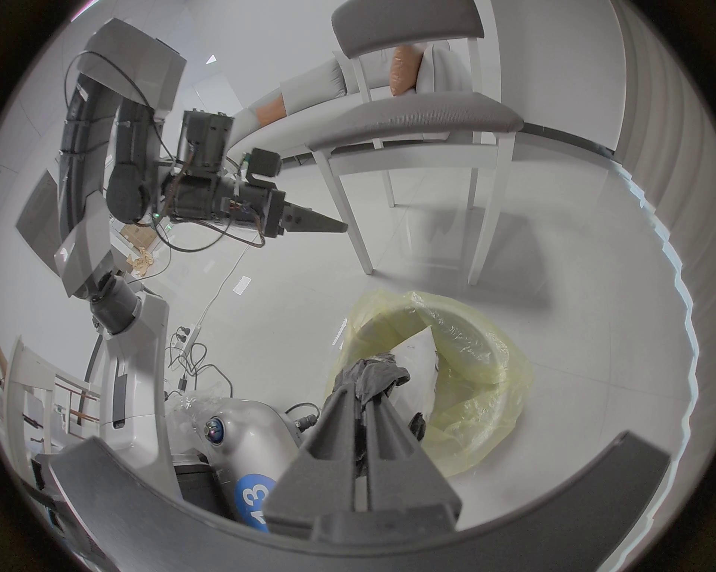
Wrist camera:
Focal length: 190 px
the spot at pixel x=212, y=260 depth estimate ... 42.8 in
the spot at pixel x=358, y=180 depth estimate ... 41.0 in
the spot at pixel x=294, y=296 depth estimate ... 27.6 in
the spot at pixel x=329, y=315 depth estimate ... 24.0 in
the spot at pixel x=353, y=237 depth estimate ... 20.7 in
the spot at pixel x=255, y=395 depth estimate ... 20.8 in
